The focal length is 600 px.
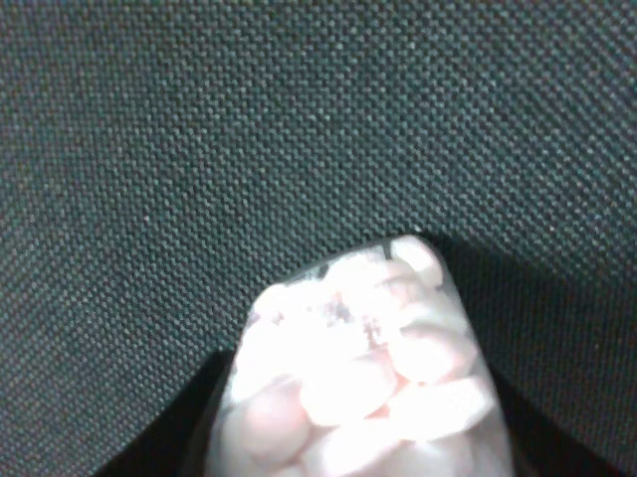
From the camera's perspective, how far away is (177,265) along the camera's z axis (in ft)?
0.427

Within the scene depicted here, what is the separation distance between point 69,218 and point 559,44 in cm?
10.2

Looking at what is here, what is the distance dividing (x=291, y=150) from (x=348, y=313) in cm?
3.9

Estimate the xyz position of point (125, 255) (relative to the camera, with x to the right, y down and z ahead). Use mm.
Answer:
(-41, 3, 130)

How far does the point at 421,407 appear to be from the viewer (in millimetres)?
86

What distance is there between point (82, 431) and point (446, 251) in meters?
0.096

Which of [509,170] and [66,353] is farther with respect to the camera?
[66,353]

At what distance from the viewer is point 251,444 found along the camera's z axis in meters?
0.086

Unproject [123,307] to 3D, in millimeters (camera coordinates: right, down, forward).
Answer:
(-43, 15, 134)

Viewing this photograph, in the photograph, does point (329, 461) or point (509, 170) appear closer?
point (329, 461)

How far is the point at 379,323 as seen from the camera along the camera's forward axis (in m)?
0.095

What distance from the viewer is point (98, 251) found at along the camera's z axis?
130 millimetres

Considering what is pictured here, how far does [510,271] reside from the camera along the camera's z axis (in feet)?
0.413

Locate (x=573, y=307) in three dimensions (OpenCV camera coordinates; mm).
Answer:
(53, 14, 128)

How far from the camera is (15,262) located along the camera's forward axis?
13.3cm

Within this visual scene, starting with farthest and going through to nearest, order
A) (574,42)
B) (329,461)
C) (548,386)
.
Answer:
(548,386) > (574,42) > (329,461)

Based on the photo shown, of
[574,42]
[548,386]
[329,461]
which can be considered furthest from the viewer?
[548,386]

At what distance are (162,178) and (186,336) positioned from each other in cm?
3.6

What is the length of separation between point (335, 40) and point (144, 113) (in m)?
0.040

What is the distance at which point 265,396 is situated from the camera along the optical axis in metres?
0.090

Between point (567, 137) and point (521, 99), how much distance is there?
0.012 m

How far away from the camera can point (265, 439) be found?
0.085m
